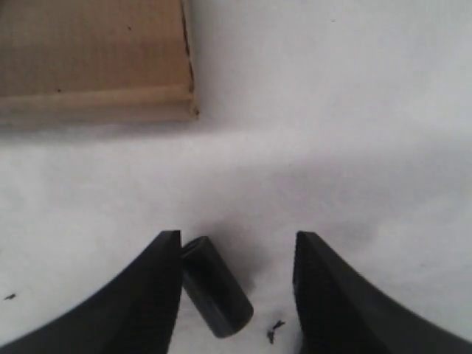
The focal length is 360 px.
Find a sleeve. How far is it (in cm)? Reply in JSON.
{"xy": [215, 296], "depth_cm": 12.7}
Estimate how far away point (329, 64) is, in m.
0.156
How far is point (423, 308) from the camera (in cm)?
15.7
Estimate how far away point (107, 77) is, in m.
0.143
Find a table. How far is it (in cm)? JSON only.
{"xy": [354, 147], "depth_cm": 15.6}
